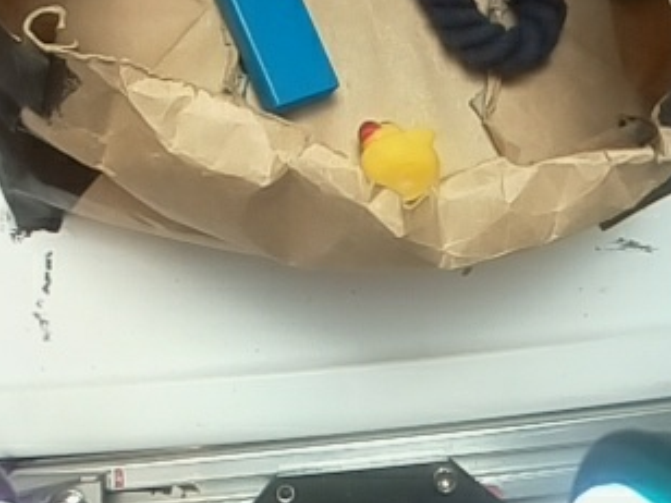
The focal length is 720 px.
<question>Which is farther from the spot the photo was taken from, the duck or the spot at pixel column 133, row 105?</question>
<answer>The duck</answer>
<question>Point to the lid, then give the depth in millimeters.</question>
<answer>Not visible</answer>
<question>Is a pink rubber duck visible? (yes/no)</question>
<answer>No</answer>
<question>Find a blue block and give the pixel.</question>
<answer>column 271, row 31</answer>
